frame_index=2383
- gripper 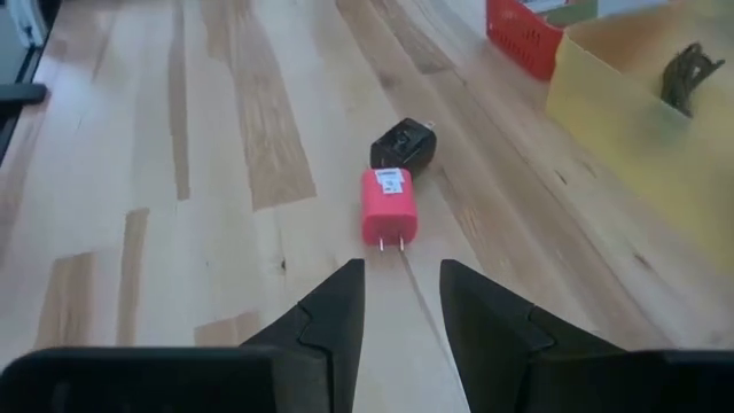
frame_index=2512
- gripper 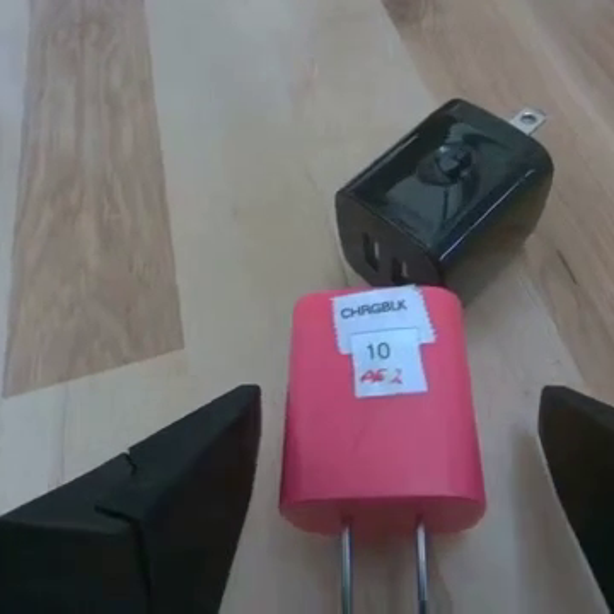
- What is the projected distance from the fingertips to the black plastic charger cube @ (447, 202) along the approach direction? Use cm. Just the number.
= 1.8
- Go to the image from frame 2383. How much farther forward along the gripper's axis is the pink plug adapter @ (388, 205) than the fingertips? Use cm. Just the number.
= 11.6
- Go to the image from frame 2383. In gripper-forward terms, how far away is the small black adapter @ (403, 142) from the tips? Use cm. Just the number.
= 16.5
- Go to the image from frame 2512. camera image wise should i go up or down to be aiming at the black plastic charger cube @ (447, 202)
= up
